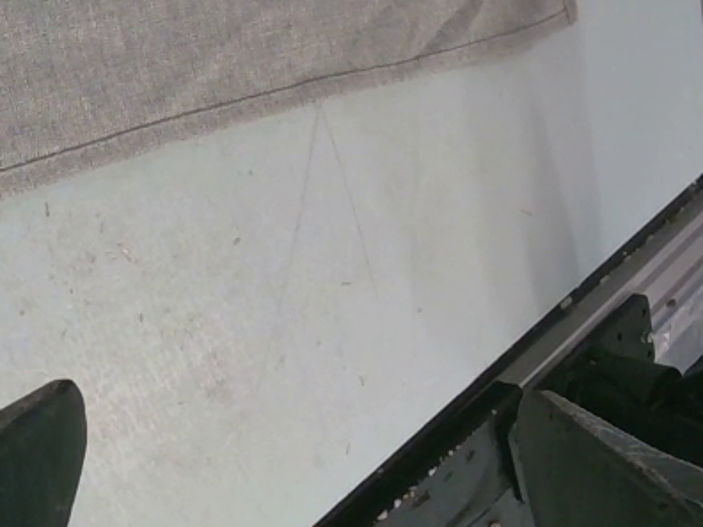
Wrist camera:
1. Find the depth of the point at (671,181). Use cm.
66.3 centimetres
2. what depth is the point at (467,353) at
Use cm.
49.7 centimetres
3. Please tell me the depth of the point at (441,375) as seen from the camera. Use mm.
480 millimetres
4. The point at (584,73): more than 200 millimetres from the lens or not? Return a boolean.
true
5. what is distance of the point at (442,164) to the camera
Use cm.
46.2 centimetres
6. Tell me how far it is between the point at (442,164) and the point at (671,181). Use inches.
11.6 inches
